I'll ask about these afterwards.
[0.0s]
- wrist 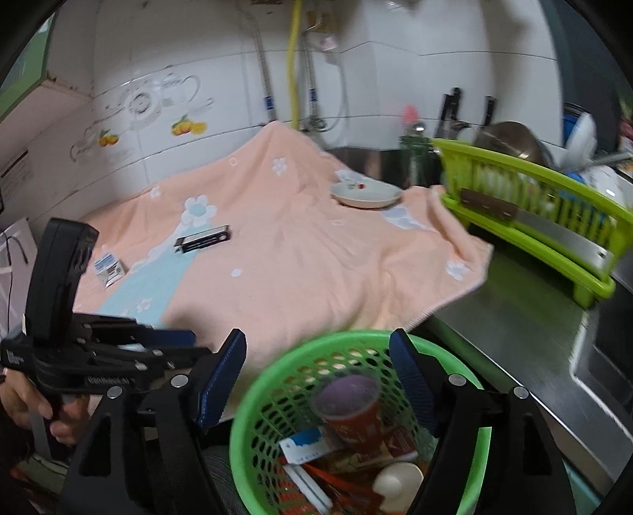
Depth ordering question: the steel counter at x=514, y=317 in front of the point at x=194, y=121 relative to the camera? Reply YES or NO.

YES

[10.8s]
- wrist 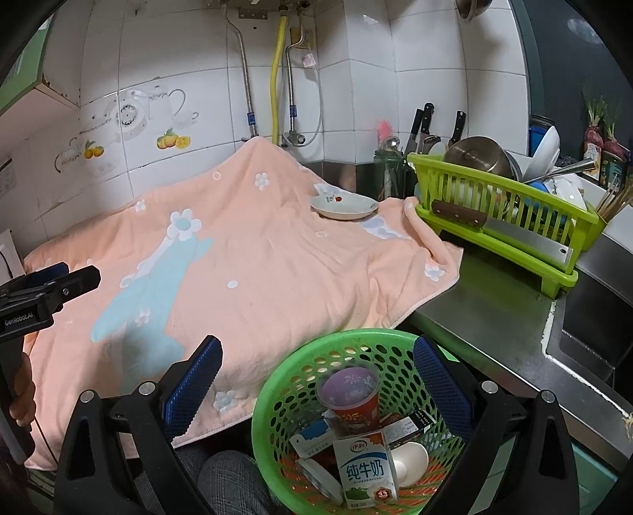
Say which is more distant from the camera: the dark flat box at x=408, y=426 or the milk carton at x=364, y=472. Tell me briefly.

The more distant is the dark flat box.

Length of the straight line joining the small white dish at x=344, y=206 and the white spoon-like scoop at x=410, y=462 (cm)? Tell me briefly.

That's roughly 62.0 cm.

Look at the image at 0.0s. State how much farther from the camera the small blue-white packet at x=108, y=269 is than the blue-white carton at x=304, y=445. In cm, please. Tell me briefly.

Just about 12.1 cm.

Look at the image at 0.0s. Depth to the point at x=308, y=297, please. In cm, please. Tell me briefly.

Depth: 30.4 cm.

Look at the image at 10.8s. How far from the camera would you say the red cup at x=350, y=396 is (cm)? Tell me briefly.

That's 31.9 cm.

